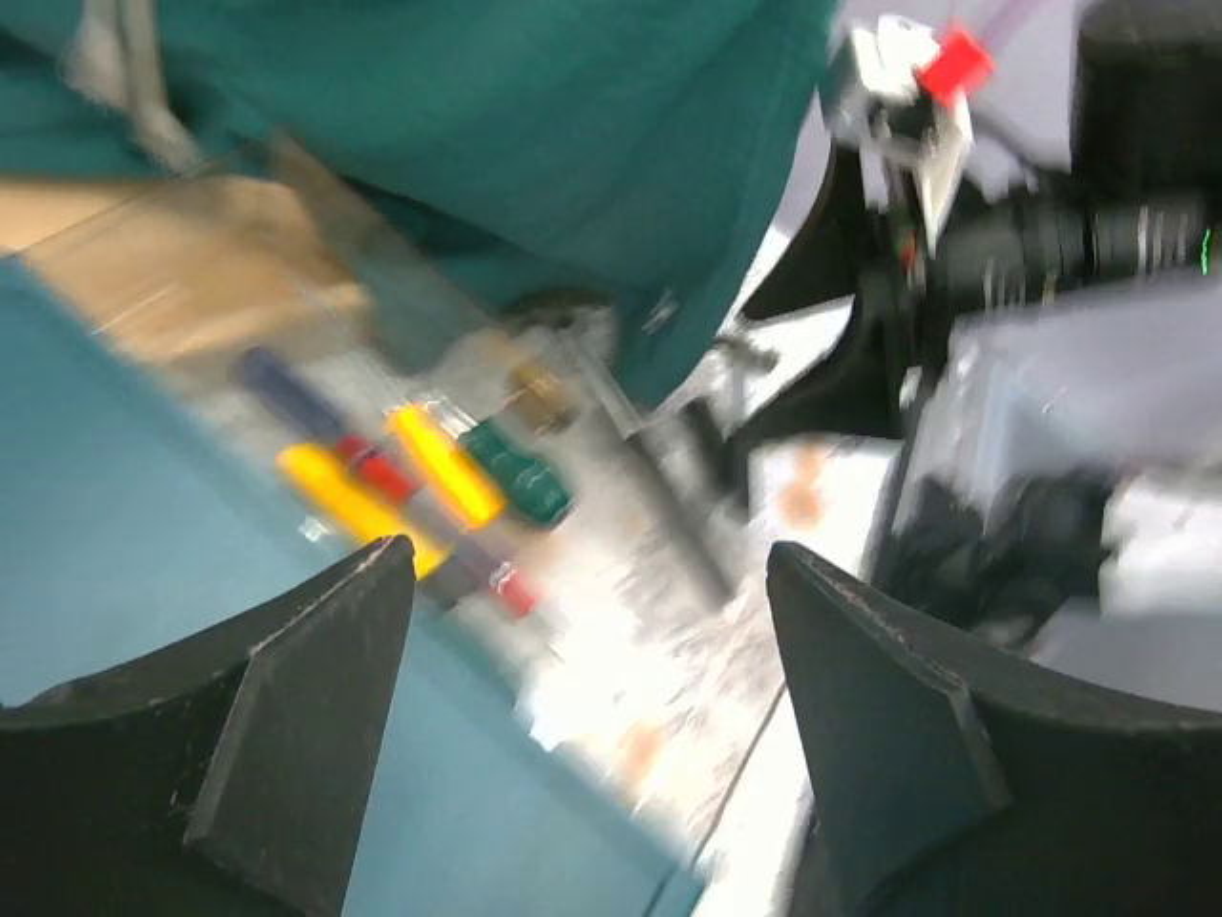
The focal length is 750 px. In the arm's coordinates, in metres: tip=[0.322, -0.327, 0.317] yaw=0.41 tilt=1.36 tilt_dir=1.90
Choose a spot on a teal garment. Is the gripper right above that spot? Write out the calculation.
Teal garment: at (600, 144)
Where the gripper would land: (465, 676)
Gap right in the picture ≈ 0.036 m
Gap up in the picture ≈ 0.237 m
Picture right, in the arm's axes = (cos(yaw), sin(yaw)) = (cos(0.41), sin(0.41)) = (0.917, 0.399)
Picture up, in the arm's axes = (-sin(yaw), cos(yaw)) = (-0.399, 0.917)
Move = gap right · picture right + gap up · picture up = 0.036 · (0.917, 0.399) + 0.237 · (-0.399, 0.917) = (-0.062, 0.232) m
Goal = tip + move = (0.322, -0.327) + (-0.062, 0.232) = (0.260, -0.095) m
Distance to move = √((-0.062)² + 0.232²) = 0.240 m
Lined up (within 0.02 m)? 0.240 ≥ 0.02, so no
